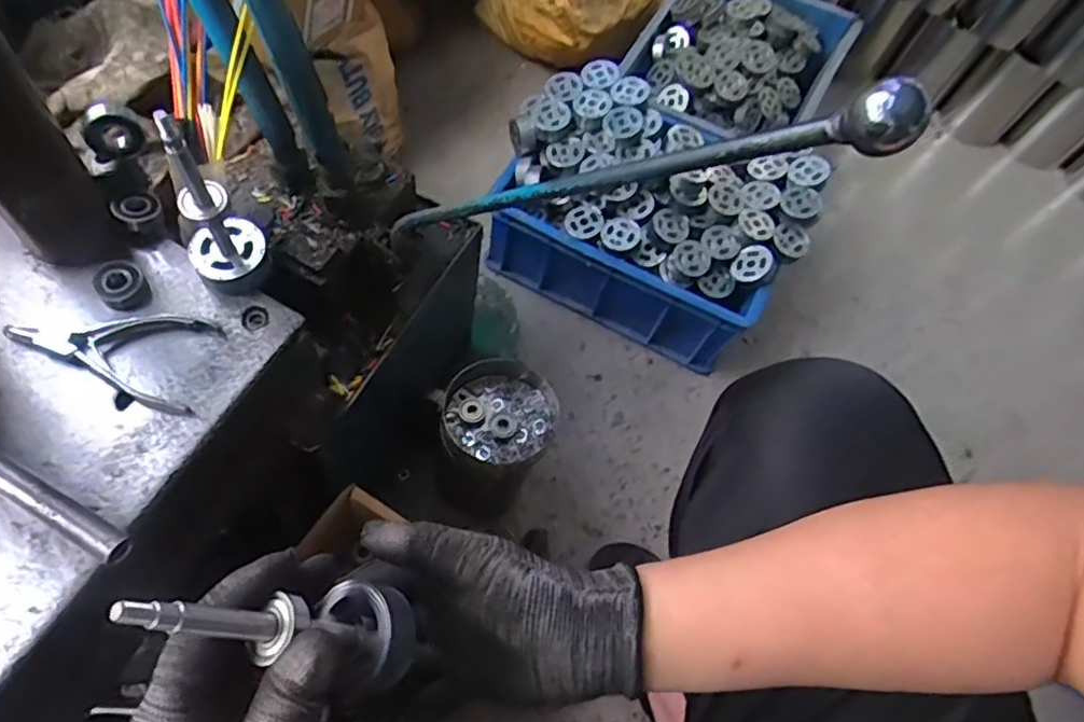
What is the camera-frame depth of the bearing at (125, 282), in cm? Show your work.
Edge pixels: (92, 285), (149, 285)
True span across the line of sight ≈ 4.1 cm
Apparent span = 149 - 92 = 57 px
Focal length ≈ 660 px
Distance = focal length · true span / apparent span = 660 · 4.1 / 57 = 47.5 cm
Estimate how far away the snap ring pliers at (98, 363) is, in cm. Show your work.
Edge pixels: (4, 328), (223, 334)
True span across the line of sight ≈ 15.0 cm
Apparent span = √((223 - 4)² + (334 - 328)²) = 219 px
Distance = focal length · true span / apparent span = 660 · 15.0 / 219 = 45.2 cm
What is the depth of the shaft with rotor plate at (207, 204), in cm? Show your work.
Edge pixels: (171, 114), (220, 293)
True span across the line of sight ≈ 12.2 cm
Apparent span = √((220 - 171)² + (293 - 114)²) = 186 px
Distance = focal length · true span / apparent span = 660 · 12.2 / 186 = 43.3 cm
